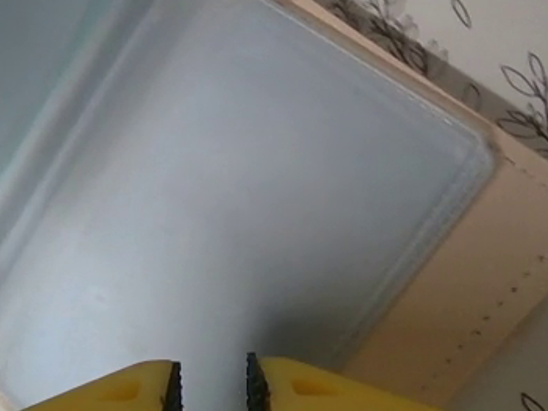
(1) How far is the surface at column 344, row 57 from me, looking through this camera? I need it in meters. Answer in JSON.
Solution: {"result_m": 0.103}
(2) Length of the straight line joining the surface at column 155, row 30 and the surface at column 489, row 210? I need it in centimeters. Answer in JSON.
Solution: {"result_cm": 6.7}
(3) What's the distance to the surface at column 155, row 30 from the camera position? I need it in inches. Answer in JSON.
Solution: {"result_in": 4.4}
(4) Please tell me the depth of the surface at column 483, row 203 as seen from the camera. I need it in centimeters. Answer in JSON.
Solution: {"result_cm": 9.9}
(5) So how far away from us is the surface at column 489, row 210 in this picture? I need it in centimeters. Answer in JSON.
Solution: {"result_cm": 9.9}
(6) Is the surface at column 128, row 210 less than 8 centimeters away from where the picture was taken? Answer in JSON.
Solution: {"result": false}
